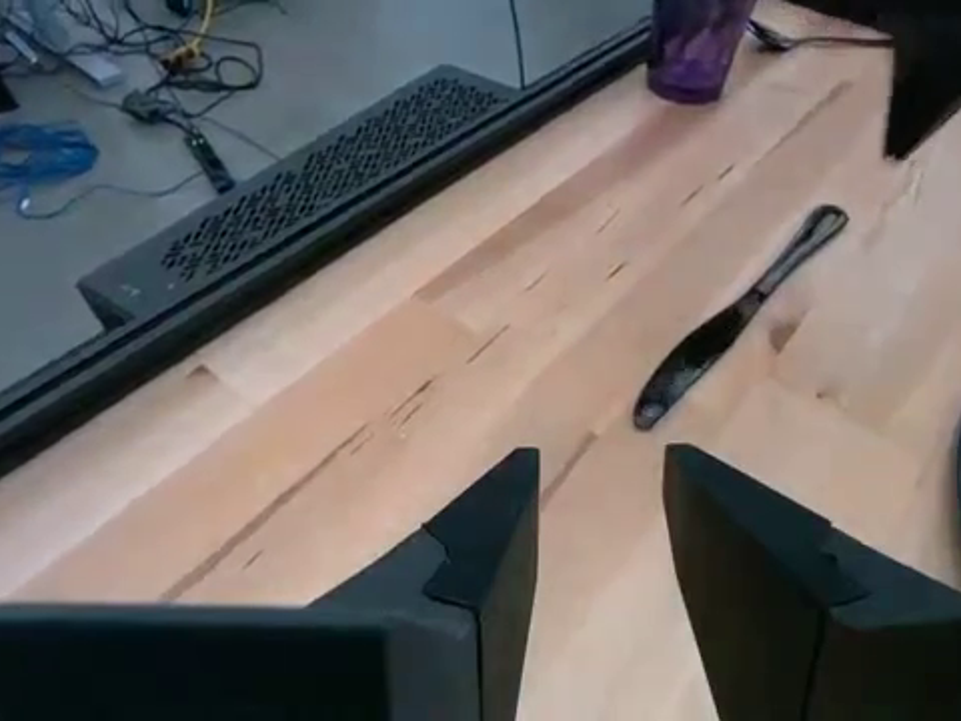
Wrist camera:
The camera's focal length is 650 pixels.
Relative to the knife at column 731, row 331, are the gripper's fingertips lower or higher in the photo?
Lower.
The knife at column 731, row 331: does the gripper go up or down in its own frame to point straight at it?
Down.
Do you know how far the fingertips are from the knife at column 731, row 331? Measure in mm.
259 millimetres.
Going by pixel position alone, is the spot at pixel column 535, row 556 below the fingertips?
Yes.
